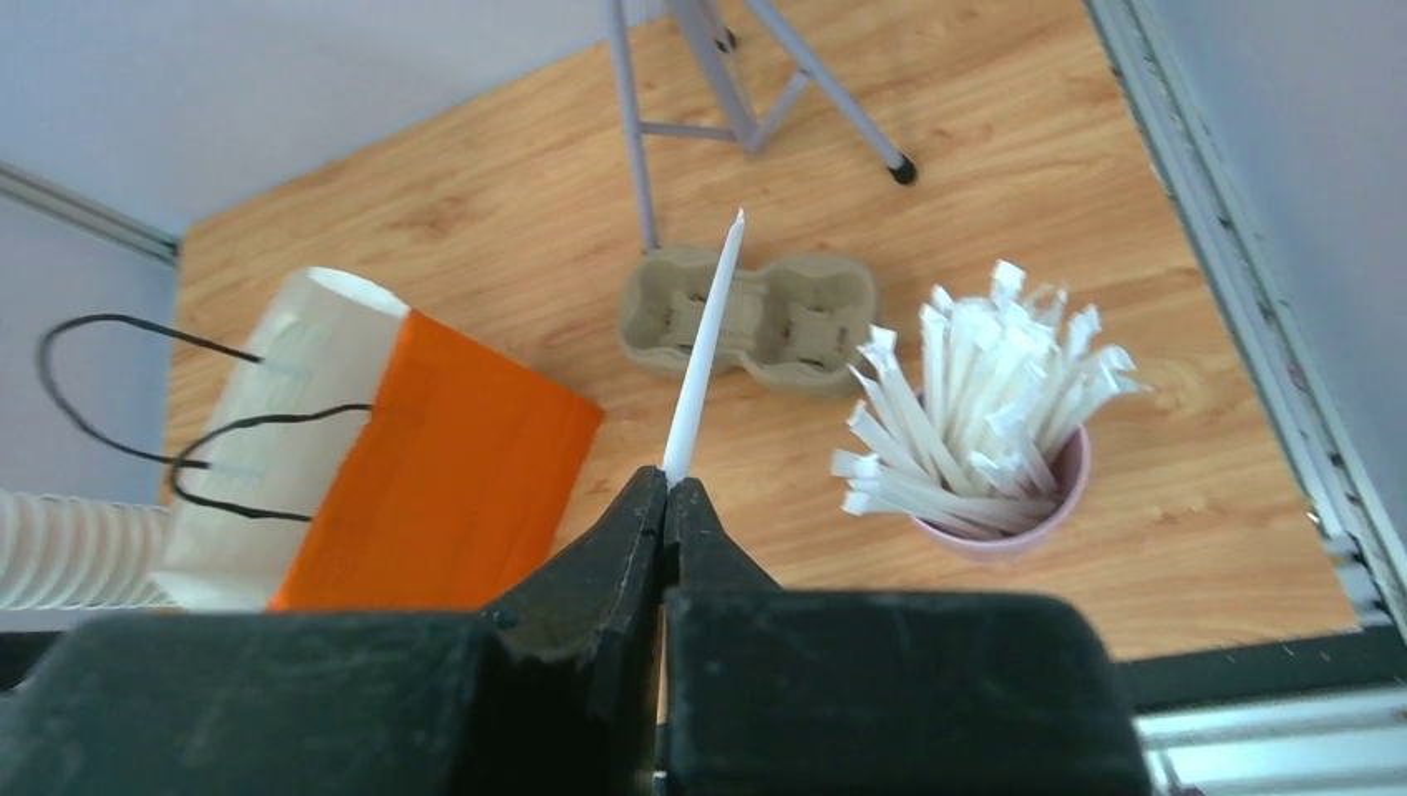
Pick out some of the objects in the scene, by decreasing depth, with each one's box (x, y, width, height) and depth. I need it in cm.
1. white cup stack: [0, 491, 171, 119], 53.6 cm
2. orange paper bag: [270, 310, 332, 299], 50.8 cm
3. pink cup: [913, 426, 179, 138], 38.8 cm

